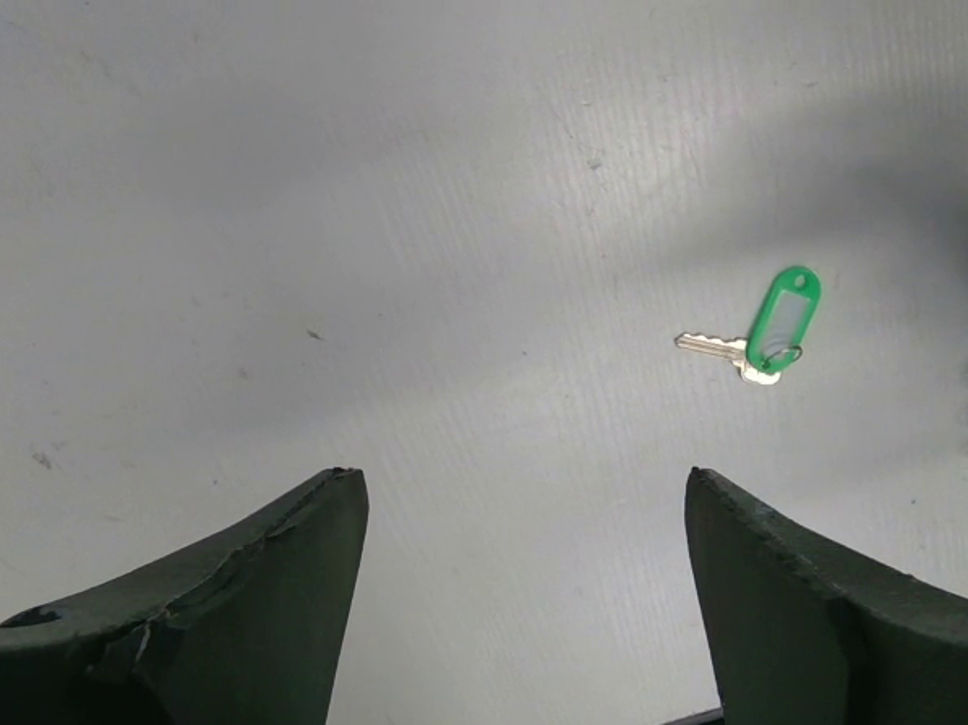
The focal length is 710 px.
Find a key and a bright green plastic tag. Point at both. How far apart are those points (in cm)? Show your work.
Key: pixel (694, 341), depth ≈ 31.7 cm
Bright green plastic tag: pixel (795, 292), depth ≈ 31.2 cm
Difference in the image plane ≈ 4.8 cm
Depth difference = 31.7 − 31.2 = 0.5 cm
Total distance = √(difference in the image plane² + depth difference²) = √(4.8² + 0.5²) = 4.8 cm
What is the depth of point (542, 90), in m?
0.274
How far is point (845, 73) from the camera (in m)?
0.280
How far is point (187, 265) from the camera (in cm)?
28.7
